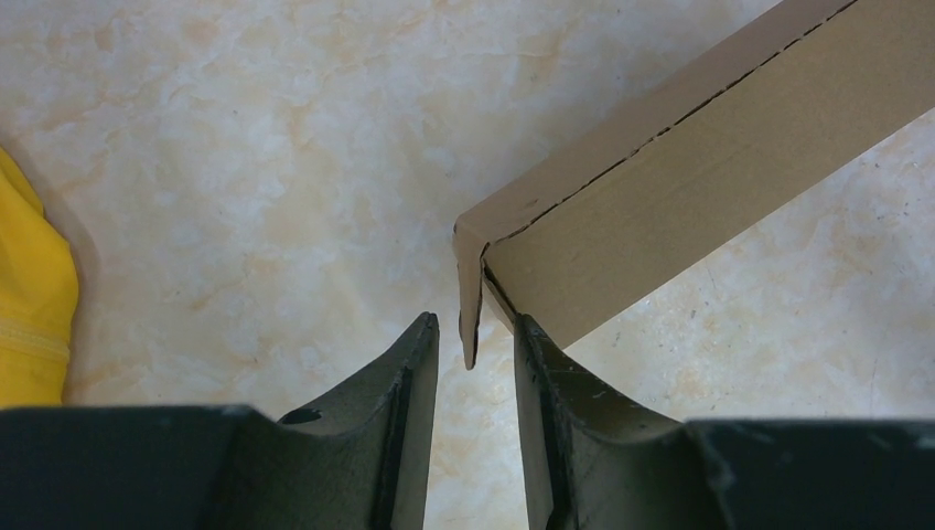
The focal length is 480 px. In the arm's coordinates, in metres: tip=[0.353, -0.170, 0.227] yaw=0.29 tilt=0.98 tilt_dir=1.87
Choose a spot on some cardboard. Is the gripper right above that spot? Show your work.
Cardboard: pixel (813, 83)
Going straight down, the gripper lands at: (481, 322)
Offset right in the picture ≈ 0.127 m
Offset up in the picture ≈ 0.090 m
Picture right, in the arm's axes = (cos(yaw), sin(yaw)) = (cos(0.29), sin(0.29)) = (0.958, 0.286)
Picture up, in the arm's axes = (-sin(yaw), cos(yaw)) = (-0.286, 0.958)
Move = offset right × picture right + offset up × picture up = 0.127 × (0.958, 0.286) + 0.090 × (-0.286, 0.958) = (0.096, 0.123) m
New position = tip + move = (0.353, -0.170) + (0.096, 0.123) = (0.449, -0.047) m
Length of the move = √(0.096² + 0.123²) = 0.156 m
Lined up (within 0.02 m)? 0.156 ≥ 0.02, so no
